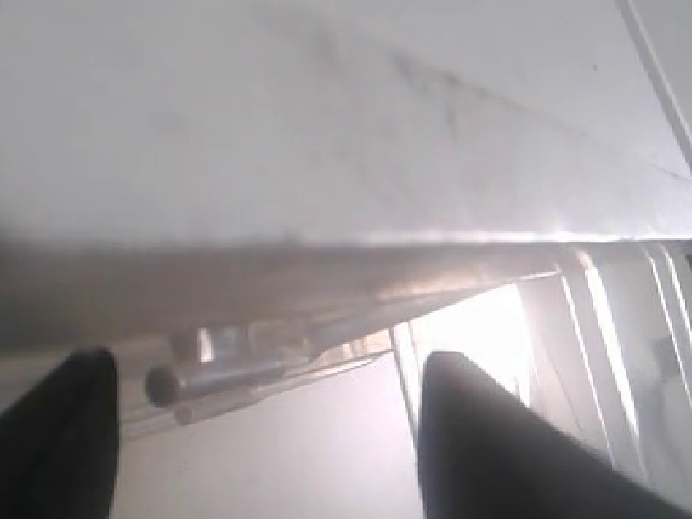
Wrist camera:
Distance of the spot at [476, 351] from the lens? Roughly 69.5 cm from the viewpoint.
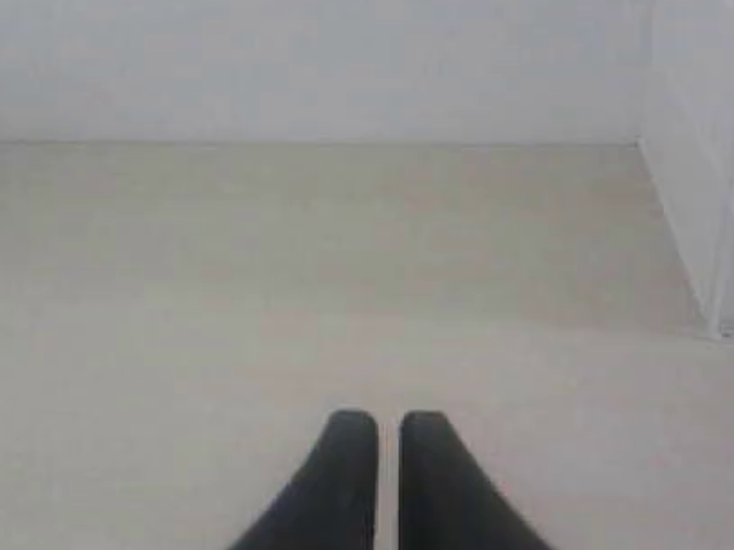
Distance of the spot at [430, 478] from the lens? Roughly 9.3 cm from the viewpoint.
